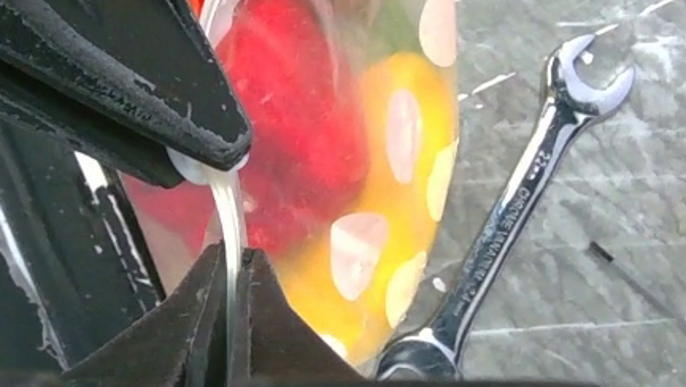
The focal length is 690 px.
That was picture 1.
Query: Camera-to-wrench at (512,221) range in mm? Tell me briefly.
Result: 369 millimetres from the camera.
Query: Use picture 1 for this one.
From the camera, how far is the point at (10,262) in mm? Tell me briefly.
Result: 367 millimetres from the camera.
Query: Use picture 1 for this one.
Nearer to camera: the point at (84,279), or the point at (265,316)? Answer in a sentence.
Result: The point at (265,316) is nearer the lens.
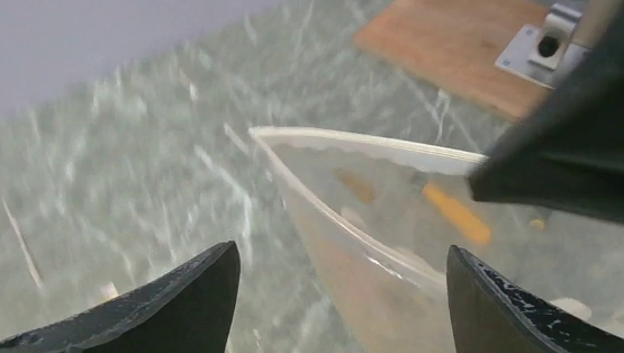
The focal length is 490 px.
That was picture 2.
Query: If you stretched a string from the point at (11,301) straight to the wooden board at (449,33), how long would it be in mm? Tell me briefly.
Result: Best guess: 558 millimetres.
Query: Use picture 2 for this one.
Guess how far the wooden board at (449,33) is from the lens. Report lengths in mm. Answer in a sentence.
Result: The depth is 623 millimetres.
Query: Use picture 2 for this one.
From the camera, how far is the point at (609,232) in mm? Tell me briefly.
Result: 448 millimetres, roughly.
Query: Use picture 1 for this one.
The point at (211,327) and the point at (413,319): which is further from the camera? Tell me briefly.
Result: The point at (413,319).
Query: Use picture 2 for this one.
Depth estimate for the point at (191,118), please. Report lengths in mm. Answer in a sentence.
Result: It's about 563 millimetres away.
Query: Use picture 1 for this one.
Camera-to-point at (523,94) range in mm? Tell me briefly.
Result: Roughly 375 millimetres from the viewpoint.
